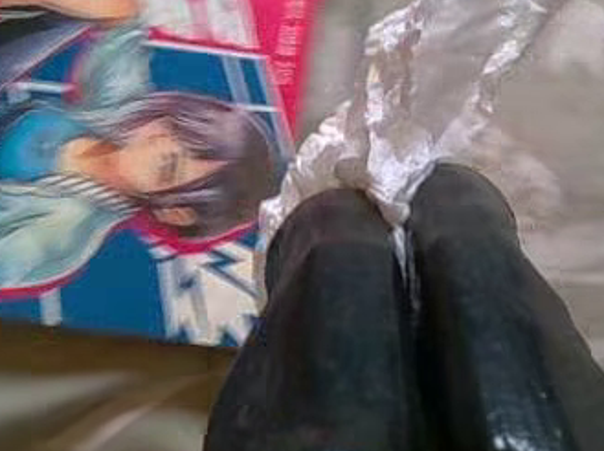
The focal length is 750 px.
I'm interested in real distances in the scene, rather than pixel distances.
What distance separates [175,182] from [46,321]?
56mm

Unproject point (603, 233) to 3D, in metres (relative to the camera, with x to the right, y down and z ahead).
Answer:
(0.105, 0.003, 0.248)

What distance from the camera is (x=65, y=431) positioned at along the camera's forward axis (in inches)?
9.75

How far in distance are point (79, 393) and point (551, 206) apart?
0.546 ft

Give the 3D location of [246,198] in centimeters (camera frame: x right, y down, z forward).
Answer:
(-1.7, -0.8, 23.8)

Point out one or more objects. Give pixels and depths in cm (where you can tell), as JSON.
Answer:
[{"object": "magazine", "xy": [37, 145], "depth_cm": 24.7}, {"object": "crumpled clear plastic wrapper", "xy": [476, 33]}]

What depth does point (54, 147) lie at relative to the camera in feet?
0.81

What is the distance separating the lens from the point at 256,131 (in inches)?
9.61

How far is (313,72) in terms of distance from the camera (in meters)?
0.25

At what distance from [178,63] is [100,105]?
1.14 inches

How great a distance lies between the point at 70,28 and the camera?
0.26m

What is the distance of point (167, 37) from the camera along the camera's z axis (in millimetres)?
254

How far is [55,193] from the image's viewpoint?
0.24m

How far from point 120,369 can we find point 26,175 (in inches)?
2.68

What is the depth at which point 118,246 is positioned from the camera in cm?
23.7
